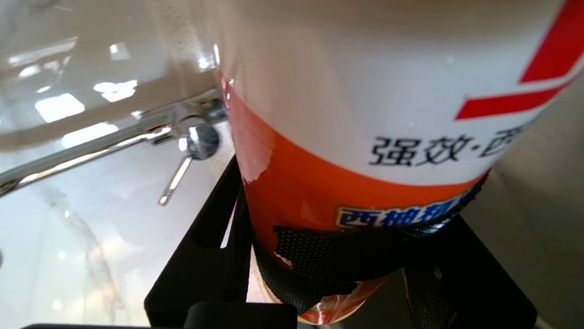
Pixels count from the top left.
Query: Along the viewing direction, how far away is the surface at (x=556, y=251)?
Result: 34.3 cm
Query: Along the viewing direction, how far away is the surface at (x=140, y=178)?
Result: 49.0 cm
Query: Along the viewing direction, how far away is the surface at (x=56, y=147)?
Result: 41.4 cm
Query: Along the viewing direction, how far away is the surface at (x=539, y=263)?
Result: 36.7 cm
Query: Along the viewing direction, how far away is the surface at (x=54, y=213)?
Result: 45.1 cm
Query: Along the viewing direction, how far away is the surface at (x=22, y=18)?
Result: 34.0 cm
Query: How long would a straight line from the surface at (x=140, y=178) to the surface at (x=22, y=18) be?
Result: 23.8 cm
